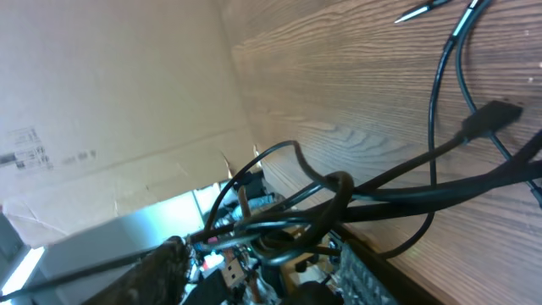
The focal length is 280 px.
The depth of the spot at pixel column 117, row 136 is 0.727 metres.
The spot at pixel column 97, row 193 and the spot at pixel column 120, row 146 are 0.141 metres apart.
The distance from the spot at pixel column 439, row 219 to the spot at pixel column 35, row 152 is 0.841 metres.
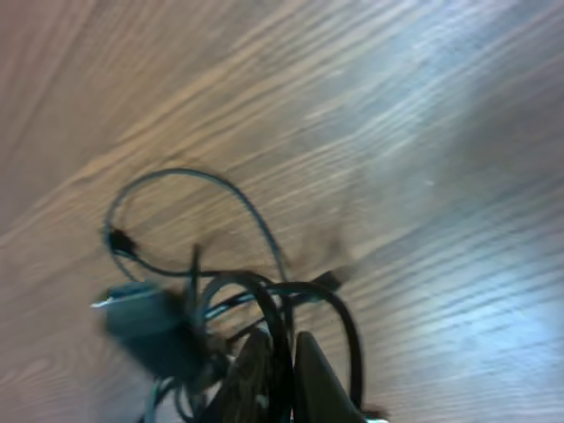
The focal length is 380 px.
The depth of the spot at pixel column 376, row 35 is 0.222 metres.
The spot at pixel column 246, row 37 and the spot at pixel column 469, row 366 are 0.275 metres apart.
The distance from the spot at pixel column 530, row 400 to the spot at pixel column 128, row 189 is 0.354 metres.
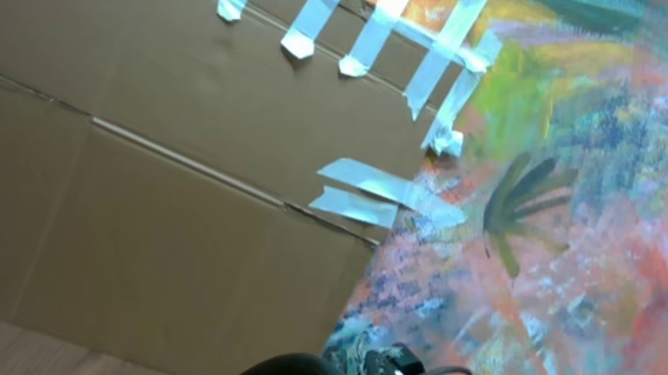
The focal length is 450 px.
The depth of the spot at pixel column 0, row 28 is 0.806 metres.
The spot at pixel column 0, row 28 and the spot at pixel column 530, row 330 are 1.228 metres apart.
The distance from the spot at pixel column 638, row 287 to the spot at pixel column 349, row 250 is 0.730 metres.
